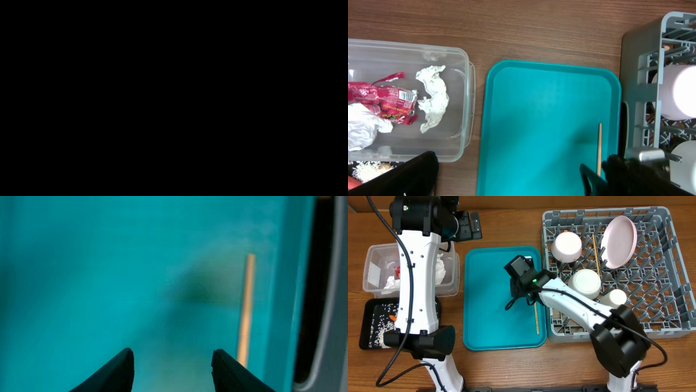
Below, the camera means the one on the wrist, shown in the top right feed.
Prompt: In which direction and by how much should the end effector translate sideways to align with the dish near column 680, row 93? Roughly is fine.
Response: 29 centimetres right.

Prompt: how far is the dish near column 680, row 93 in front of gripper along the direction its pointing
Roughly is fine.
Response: 23 centimetres.

